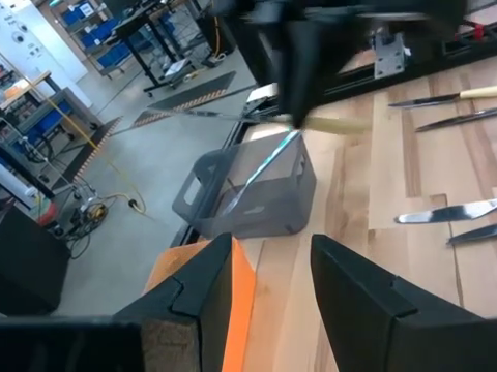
> Checking: how far is the green-handled knife at pixel x=470, y=211 from my camera right now, in m? Answer in a sentence.
The green-handled knife at pixel x=470, y=211 sits about 0.359 m away.
> Tell me the distance from the viewpoint to the grey bin. Measure in m. Answer in a sentence.
It's about 0.449 m away.
> 0.1 m of clearance, enough for the grey bin? Return a boolean.
false
> Estimate the distance that separates the green-handled knife at pixel x=470, y=211 and the grey bin at pixel x=270, y=213. Measure in m. Tell me briefly.
Just about 0.227 m.
